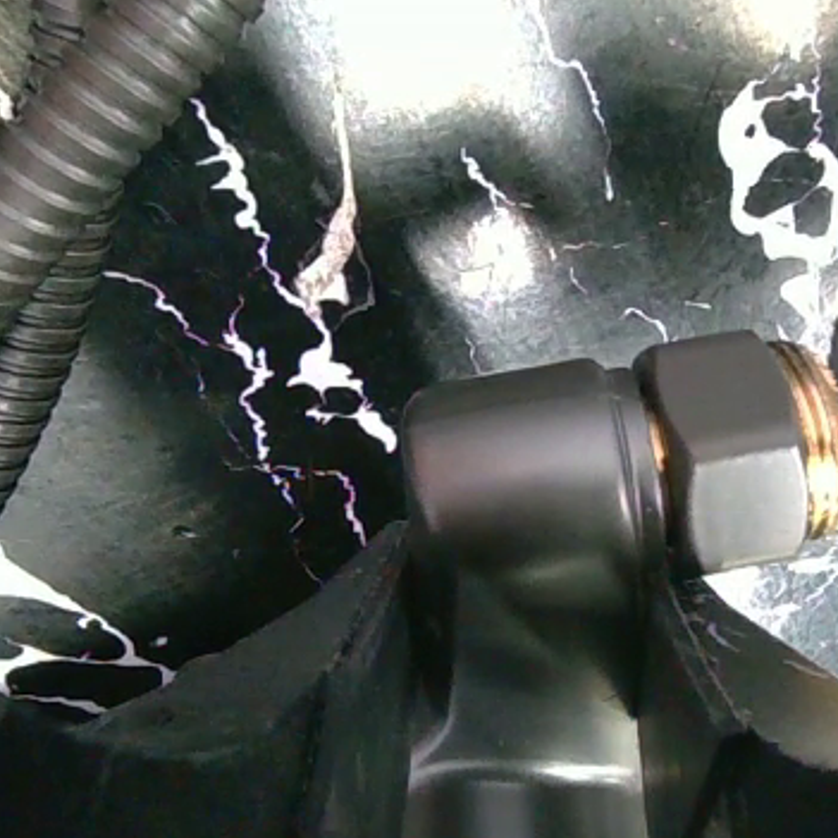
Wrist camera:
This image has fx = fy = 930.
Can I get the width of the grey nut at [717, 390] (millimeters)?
I'd say 15mm.

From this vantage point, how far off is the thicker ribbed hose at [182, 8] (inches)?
4.2in.

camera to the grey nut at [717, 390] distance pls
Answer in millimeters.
Looks like 107mm.

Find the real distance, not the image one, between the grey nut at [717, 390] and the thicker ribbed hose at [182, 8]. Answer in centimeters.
~7.5cm

